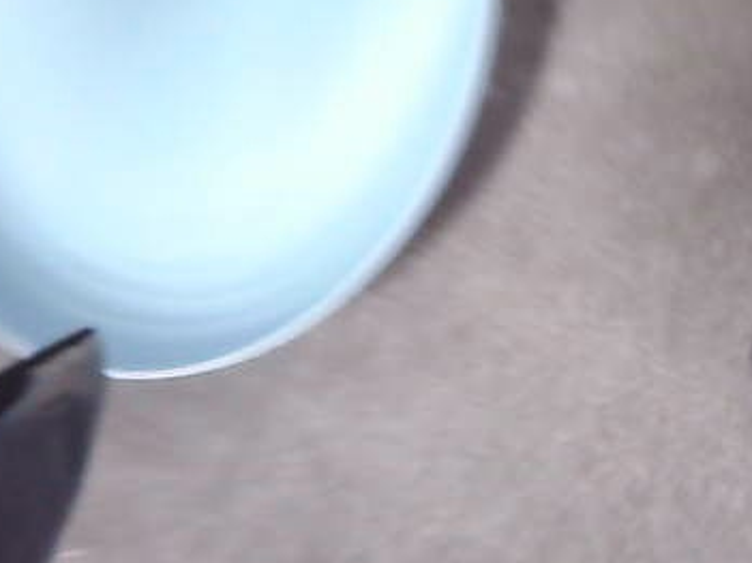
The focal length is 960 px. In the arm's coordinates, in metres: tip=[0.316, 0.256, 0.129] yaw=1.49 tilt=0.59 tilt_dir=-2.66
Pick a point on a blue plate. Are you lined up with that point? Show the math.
Blue plate: at (172, 16)
Going straight down, the gripper lands at: (581, 323)
Error right in the image: about -0.121 m
Error up in the image: about 0.089 m
Image right, in the arm's axes = (cos(yaw), sin(yaw)) = (cos(1.49), sin(1.49)) = (0.081, 0.997)
Image up, in the arm's axes = (-sin(yaw), cos(yaw)) = (-0.997, 0.081)
Move = error right * image right + error up * image up = -0.121 * (0.081, 0.997) + 0.089 * (-0.997, 0.081) = (-0.099, -0.113) m
Target = tip + move = (0.316, 0.256) + (-0.099, -0.113) = (0.217, 0.143) m
Length of the move = sqrt((-0.099)^2 + (-0.113)^2) = 0.150 m
Lined up (within 0.02 m)? 0.150 >= 0.02, so no
